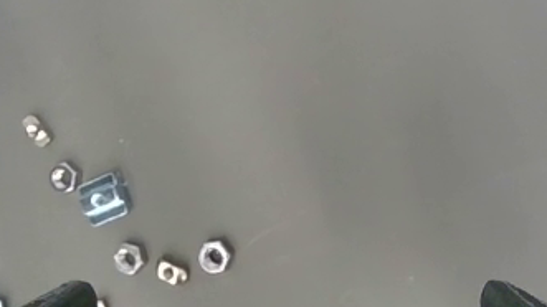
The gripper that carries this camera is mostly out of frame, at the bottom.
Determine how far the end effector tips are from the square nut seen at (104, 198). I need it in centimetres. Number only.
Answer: 16.4
